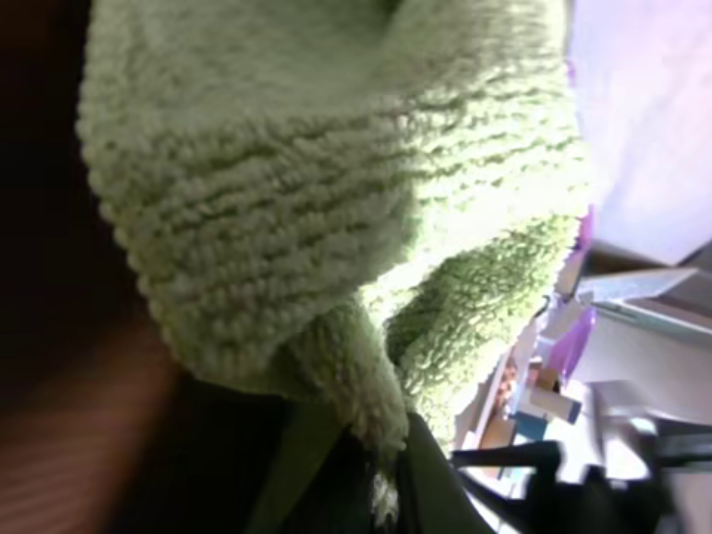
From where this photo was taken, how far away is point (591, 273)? 154.6 cm
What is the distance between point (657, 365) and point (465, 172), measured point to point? 324.5 cm
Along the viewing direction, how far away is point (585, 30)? 55.5 cm
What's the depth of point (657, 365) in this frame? 274.1 cm
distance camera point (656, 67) 57.7 cm
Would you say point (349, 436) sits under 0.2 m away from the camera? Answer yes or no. yes
